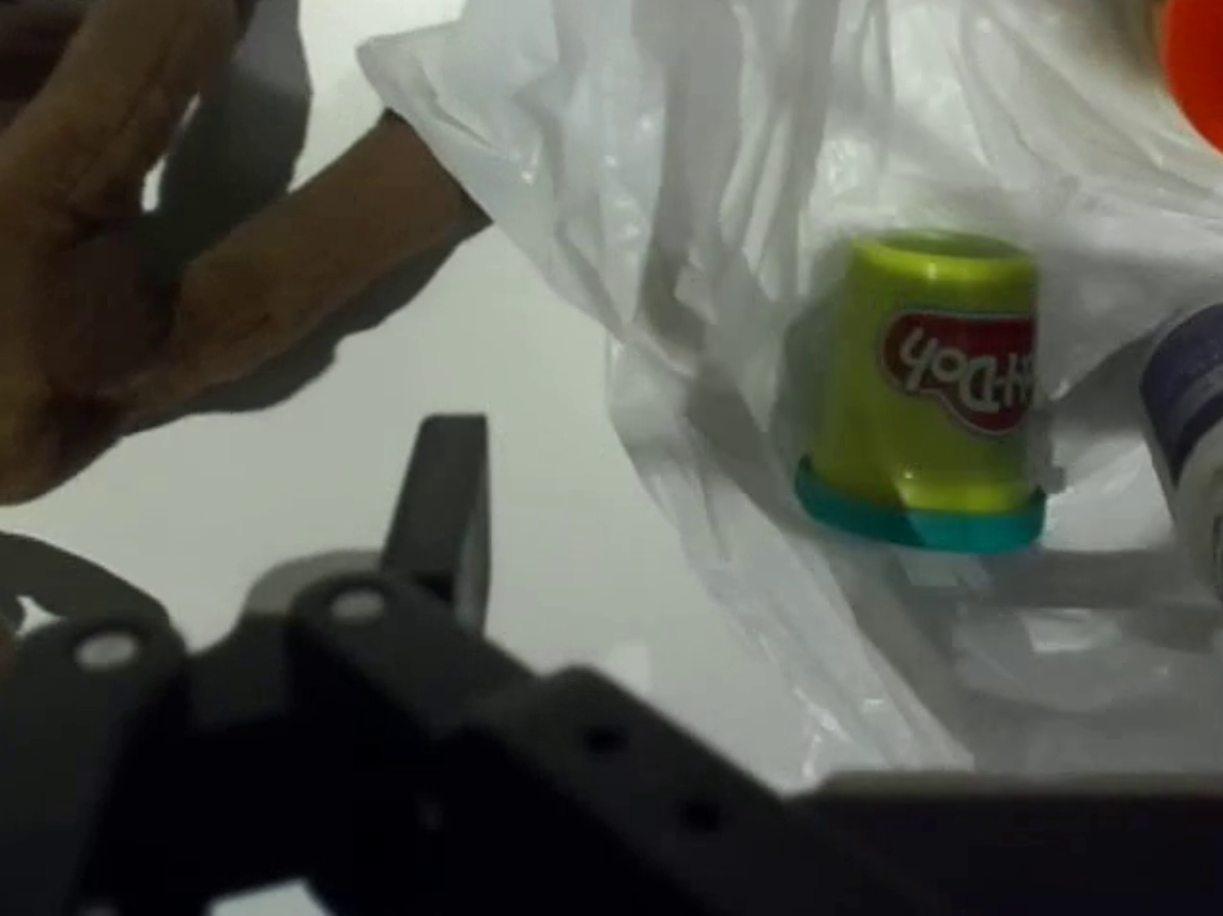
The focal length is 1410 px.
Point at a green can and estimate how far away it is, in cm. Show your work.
Location: (911, 477)
Endpoints: (826, 380), (1032, 399)
Size in the image = sqrt((1032 - 826)^2 + (399 - 380)^2) = 207 px
Real size: about 4.0 cm
Depth = focal length * real size / size in the image = 1410 * 4.0 / 207 = 27.2 cm
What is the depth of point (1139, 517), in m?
0.308
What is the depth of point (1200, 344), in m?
0.278
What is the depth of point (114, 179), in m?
0.264
